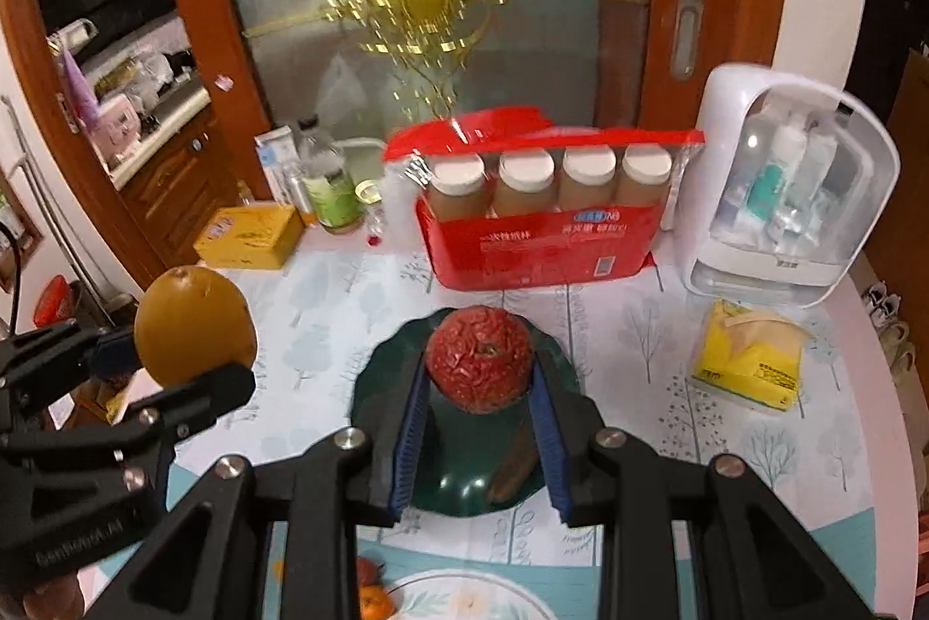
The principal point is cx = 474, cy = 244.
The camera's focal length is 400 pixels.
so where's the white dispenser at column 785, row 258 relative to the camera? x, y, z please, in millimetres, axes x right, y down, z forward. (359, 4, 370)
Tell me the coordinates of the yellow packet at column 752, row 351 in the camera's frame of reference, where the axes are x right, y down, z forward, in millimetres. (293, 102, 349)
